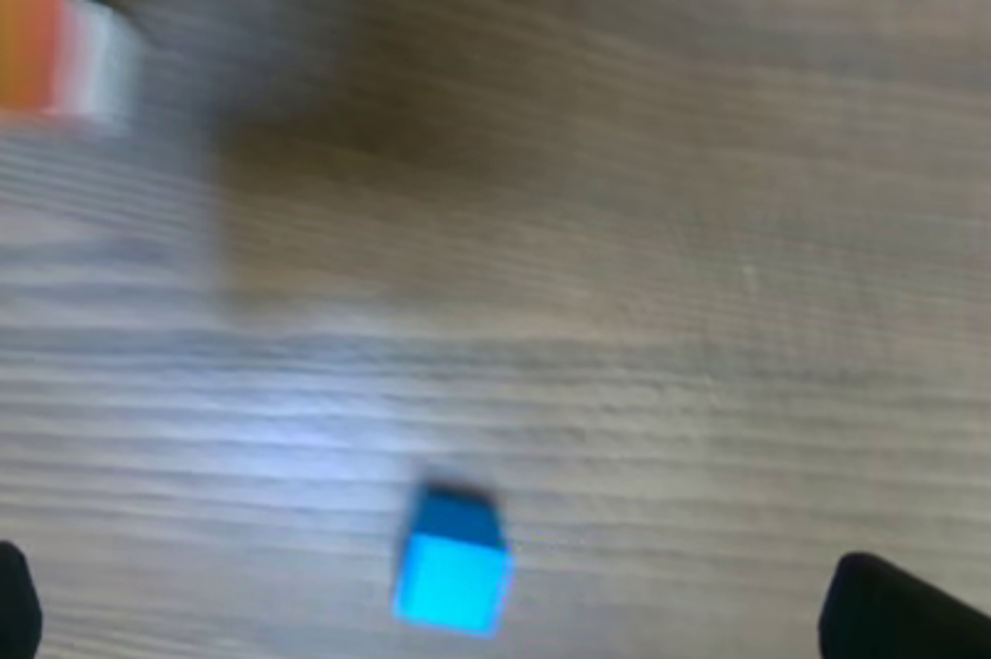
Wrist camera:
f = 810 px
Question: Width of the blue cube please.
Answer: Around 2.9 cm

